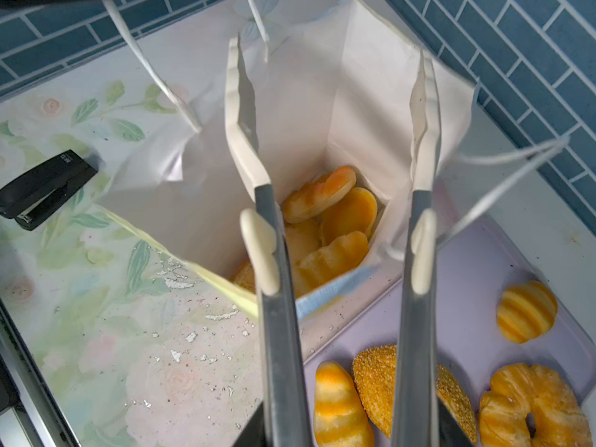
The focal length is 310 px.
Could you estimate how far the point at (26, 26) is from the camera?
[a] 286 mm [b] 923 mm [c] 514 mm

[c]

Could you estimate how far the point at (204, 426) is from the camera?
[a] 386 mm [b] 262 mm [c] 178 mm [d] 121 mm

[a]

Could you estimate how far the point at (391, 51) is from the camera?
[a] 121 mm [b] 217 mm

[b]

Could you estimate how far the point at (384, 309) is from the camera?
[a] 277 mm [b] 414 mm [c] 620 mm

[b]

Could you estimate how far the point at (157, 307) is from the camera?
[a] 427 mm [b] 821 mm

[a]

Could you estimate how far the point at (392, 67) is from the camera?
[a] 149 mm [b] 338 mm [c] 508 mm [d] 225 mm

[d]

